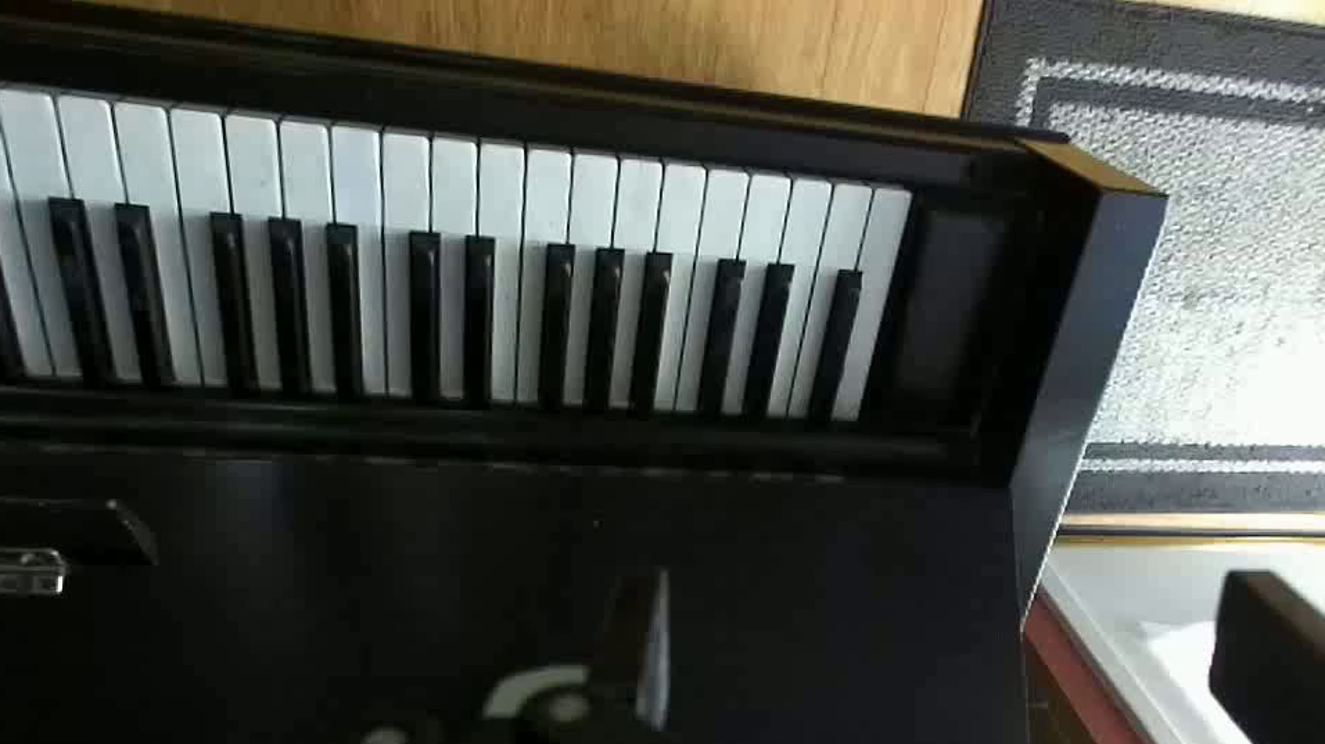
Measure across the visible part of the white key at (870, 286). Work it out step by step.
Actual span ≈ 13.9 cm
Opposite edges: (839, 418), (893, 189)
Span in the image = √((893 − 839)² + (418 − 189)²) = 235 px
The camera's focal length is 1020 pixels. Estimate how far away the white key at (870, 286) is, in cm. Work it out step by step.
Depth = focal length × actual span ÷ span in the image = 1020 × 13.9 ÷ 235 = 60.3 cm
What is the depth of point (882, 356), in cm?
61.4
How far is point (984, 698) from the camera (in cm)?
53.4
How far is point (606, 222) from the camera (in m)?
0.543
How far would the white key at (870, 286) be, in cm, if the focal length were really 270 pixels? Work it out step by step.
Depth = focal length × actual span ÷ span in the image = 270 × 13.9 ÷ 235 = 16.0 cm
